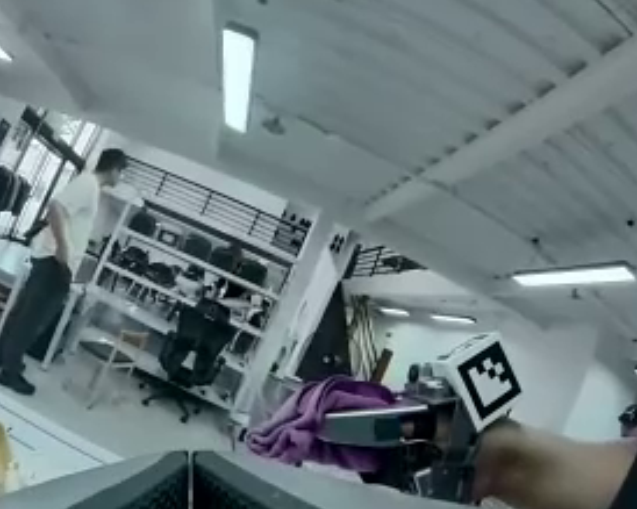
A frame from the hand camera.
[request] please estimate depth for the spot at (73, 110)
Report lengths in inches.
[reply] Maybe 155.4 inches.
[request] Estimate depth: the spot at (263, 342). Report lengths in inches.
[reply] Close to 162.7 inches.
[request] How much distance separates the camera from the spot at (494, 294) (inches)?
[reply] Maybe 210.2 inches.
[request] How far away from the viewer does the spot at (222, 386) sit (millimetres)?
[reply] 3951 millimetres or so.
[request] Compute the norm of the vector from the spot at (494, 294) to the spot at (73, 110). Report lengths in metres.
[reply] Somewhere around 6.572 metres.
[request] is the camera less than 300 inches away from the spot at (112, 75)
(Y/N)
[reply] Y
